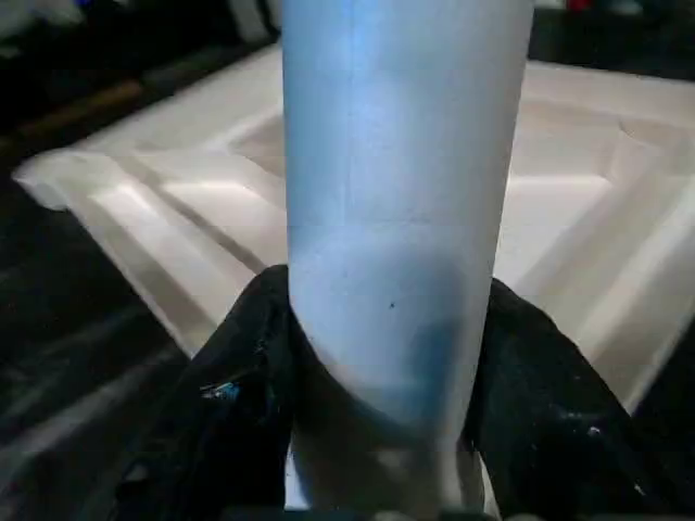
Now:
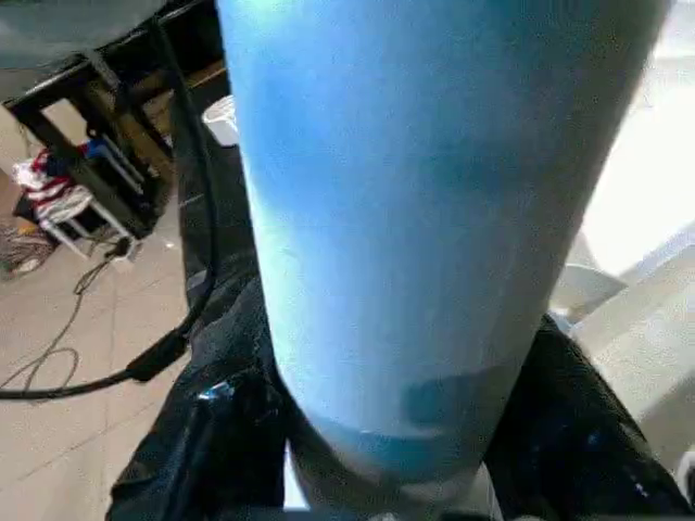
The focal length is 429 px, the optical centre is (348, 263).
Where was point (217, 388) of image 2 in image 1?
on the gripper
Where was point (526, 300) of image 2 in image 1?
on the gripper
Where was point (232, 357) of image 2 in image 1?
on the gripper
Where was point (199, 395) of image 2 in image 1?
on the gripper
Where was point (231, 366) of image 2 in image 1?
on the gripper
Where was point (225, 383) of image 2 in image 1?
on the gripper
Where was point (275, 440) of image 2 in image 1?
on the gripper
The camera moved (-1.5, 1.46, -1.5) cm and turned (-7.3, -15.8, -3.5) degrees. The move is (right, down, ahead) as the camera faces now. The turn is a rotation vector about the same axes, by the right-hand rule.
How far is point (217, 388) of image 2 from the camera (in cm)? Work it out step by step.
Match in image 1: it moves with the camera, so can't triangulate
Estimated depth ≈ 6.7 cm
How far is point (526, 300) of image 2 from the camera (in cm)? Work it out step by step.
Match in image 1: it moves with the camera, so can't triangulate
Estimated depth ≈ 5.5 cm
